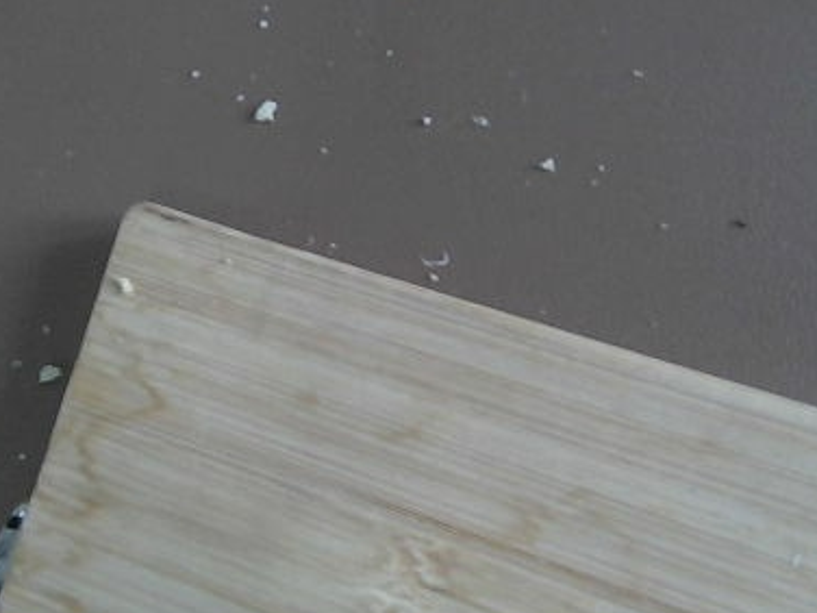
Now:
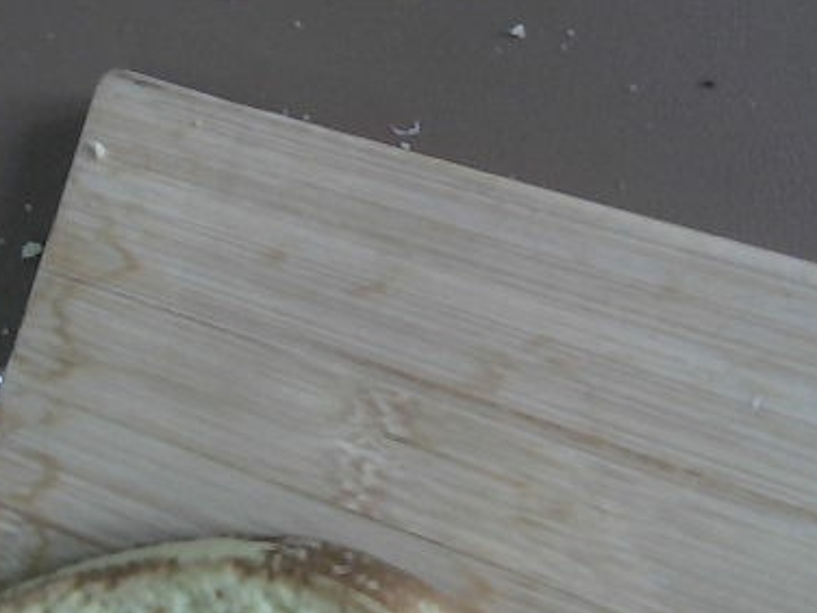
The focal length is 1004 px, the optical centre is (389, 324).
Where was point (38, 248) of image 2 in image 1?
[57, 374]
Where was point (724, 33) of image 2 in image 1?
[755, 174]
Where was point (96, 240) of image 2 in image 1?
[122, 377]
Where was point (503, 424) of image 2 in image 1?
[540, 576]
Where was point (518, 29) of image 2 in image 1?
[548, 163]
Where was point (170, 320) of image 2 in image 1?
[199, 461]
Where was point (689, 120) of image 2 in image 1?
[721, 260]
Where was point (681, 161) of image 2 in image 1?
[712, 302]
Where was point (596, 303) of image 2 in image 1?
[634, 455]
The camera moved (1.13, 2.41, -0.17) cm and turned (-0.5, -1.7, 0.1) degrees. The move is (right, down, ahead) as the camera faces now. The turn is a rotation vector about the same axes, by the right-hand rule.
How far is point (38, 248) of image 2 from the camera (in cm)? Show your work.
Match in image 1: (57, 374)
Lens distortion: small
Corrected for the turn = (57, 374) rotated by (0.5, 1.7, -0.1) degrees = (90, 365)
Shift in y = 365 - 248 = 117 px
Pixels from centre = 365 - 324 = 41 px
Depth = (focal length * move down - pixels from centre * move ahead) / shift = (1004 * 2.41 - 41 * (-0.17)) / 117 = (2419.64 - (-6.97)) / 117 = 2426.61 / 117 = 20.7 cm
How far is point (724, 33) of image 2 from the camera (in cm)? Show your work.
Match in image 1: (755, 174)
Lens distortion: small
Corrected for the turn = (755, 174) rotated by (0.5, 1.7, -0.1) degrees = (789, 163)
Shift in y = 163 - 33 = 130 px
Pixels from centre = 163 - 324 = -161 px
Depth = (focal length * move down - pixels from centre * move ahead) / shift = (1004 * 2.41 - (-161) * (-0.17)) / 130 = (2419.64 - 27.37) / 130 = 2392.27 / 130 = 18.4 cm
